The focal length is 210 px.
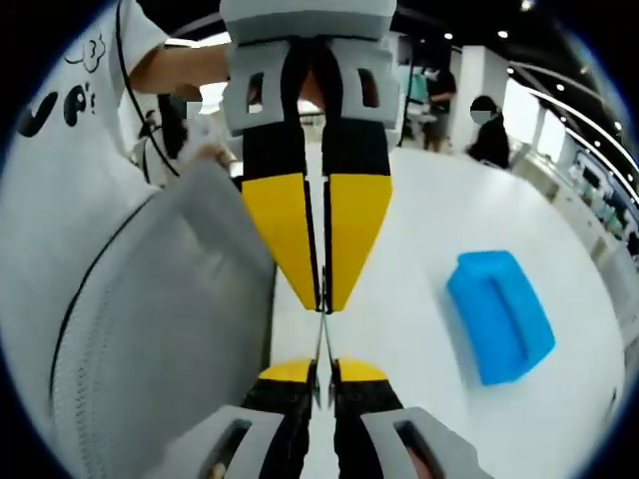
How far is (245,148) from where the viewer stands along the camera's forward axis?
0.066m

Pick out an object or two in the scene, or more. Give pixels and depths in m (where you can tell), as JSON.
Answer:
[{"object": "blue container", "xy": [499, 315], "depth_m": 0.214}, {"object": "tweezers", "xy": [321, 339]}, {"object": "white tabletop", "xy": [419, 229], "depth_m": 0.339}]

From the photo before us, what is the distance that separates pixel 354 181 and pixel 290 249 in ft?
0.099

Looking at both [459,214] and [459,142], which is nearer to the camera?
[459,214]

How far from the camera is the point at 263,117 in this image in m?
0.065

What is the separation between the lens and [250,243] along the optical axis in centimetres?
26.3

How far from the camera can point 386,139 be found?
2.59 inches

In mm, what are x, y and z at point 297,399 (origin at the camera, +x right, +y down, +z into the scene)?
(-9, 53, 63)

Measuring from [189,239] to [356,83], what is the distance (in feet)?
0.668

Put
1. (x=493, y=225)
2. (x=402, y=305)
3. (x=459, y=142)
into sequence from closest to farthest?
(x=402, y=305), (x=493, y=225), (x=459, y=142)

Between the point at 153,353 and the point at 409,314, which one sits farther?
the point at 409,314

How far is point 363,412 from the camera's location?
5.5 cm

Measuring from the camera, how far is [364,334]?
0.217 m

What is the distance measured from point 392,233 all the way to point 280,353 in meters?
0.248

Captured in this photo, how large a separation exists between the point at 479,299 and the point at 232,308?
27.5 cm

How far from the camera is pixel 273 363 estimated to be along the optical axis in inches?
7.60

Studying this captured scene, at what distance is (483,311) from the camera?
0.177m

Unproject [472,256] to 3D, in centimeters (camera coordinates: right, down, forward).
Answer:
(19.9, 0.4, 22.9)
